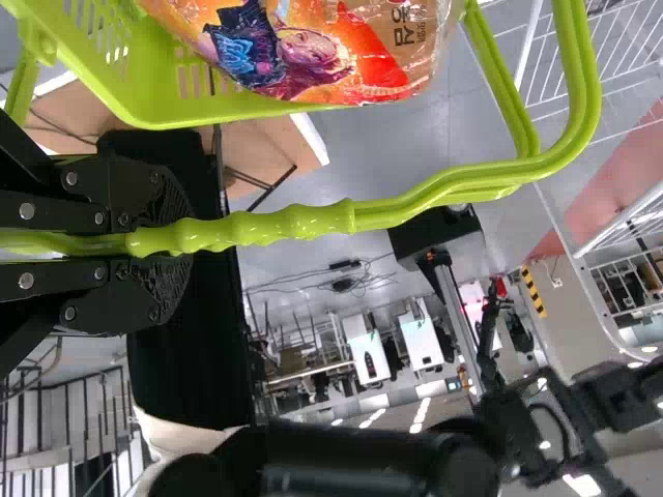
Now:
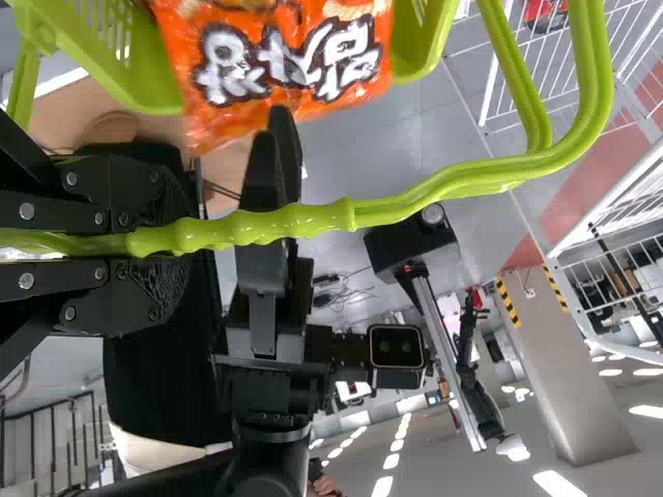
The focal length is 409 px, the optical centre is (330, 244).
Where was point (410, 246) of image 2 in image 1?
[434, 235]
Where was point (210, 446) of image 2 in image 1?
[228, 429]
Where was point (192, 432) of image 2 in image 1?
[210, 416]
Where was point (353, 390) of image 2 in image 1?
[373, 374]
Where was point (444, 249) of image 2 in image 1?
[469, 237]
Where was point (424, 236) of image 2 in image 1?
[448, 224]
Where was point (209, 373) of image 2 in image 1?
[233, 356]
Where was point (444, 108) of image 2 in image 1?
[472, 92]
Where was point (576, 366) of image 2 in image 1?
[597, 357]
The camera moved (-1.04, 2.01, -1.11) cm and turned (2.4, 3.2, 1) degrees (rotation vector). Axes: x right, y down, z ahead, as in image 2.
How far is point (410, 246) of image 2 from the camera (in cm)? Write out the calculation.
Match in image 1: (434, 235)
Lens distortion: small
With the camera's turn undone = (434, 235) rotated by (-2.4, -3.2, -1) degrees = (410, 251)
Disparity in y = 251 − 246 = 5 px, too small to triangulate
Estimated depth ≈ 264.1 cm
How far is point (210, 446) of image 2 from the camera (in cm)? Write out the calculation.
Match in image 1: (228, 429)
Lens distortion: small
With the camera's turn undone = (228, 429) rotated by (-2.4, -3.2, -1) degrees = (205, 455)
Disparity in y = 455 − 446 = 9 px, too small to triangulate
Estimated depth ≈ 109.1 cm
